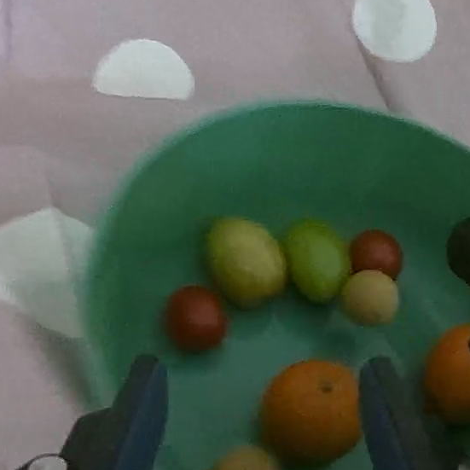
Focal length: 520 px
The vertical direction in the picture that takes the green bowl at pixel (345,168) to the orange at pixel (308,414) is down.
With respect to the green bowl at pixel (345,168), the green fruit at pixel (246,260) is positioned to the left in the frame.
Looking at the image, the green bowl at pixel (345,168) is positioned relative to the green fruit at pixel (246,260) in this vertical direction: up.
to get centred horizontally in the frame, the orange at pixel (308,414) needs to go left.
